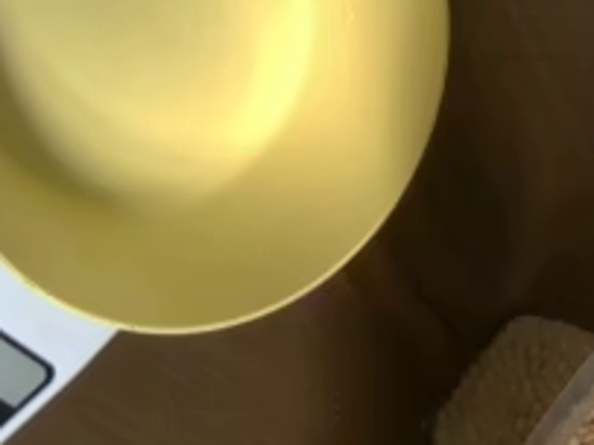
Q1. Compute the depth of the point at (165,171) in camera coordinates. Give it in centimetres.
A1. 26.0

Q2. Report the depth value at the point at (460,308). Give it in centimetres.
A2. 41.1

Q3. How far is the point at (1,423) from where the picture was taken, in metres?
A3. 0.286

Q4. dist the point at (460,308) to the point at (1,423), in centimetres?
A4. 19.8

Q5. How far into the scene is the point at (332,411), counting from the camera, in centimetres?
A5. 38.7

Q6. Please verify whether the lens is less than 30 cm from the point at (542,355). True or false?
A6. False

